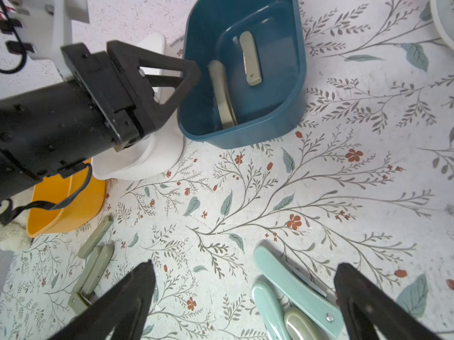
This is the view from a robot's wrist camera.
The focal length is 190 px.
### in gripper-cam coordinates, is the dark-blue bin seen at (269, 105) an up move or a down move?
up

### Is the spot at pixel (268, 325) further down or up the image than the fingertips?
down

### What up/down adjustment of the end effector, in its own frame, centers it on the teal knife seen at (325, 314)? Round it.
down: 0.10 meters

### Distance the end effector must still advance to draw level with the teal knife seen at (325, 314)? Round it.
0.04 meters

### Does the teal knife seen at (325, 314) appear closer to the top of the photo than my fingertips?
no

